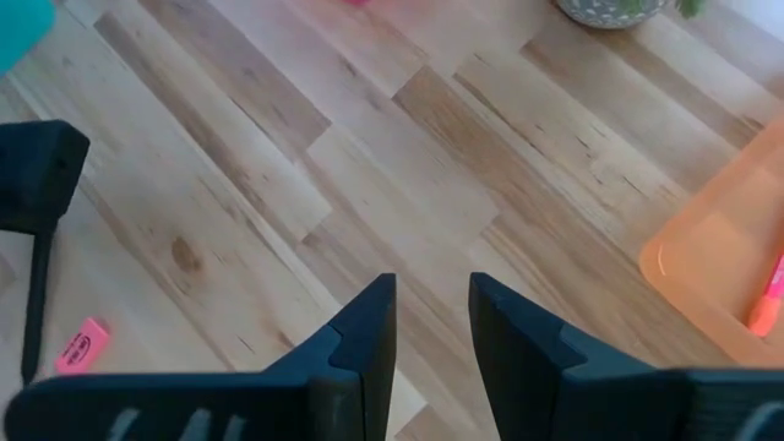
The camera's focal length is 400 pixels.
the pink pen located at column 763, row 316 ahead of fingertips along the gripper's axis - 4.3 inches.
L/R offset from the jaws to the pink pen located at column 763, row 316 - Right by 8.4 inches.
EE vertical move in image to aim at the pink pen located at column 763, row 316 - Down.
